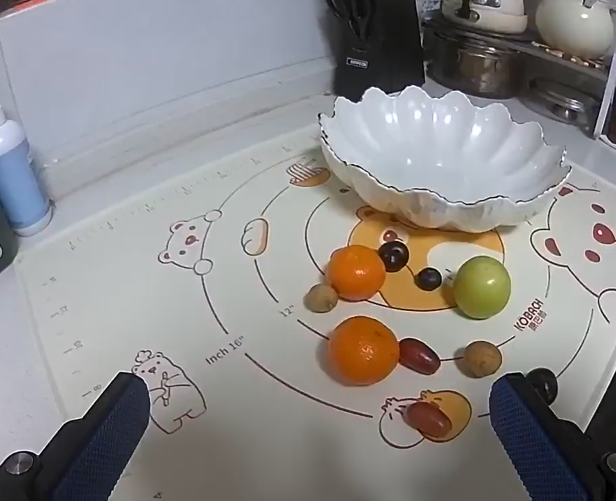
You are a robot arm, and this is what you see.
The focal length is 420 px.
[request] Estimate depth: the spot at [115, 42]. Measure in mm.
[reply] 437 millimetres
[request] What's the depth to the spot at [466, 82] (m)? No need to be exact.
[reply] 0.72 metres
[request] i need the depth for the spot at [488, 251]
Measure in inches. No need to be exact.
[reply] 15 inches
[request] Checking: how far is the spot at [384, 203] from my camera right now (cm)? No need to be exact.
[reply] 37 centimetres
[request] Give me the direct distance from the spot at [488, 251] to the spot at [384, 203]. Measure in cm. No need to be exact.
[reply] 11 centimetres
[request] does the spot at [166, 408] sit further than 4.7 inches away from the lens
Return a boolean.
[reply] true
